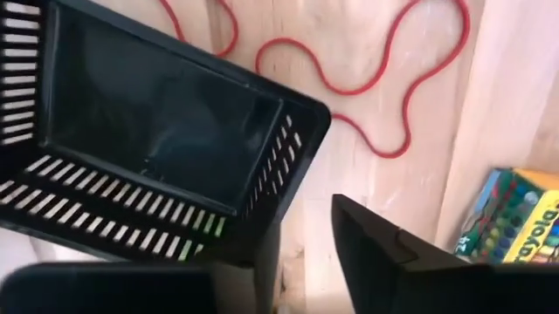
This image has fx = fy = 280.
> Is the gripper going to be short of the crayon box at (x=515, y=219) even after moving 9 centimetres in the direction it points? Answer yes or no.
no
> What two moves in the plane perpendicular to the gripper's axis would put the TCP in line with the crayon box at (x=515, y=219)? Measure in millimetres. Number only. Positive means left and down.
[-127, 34]
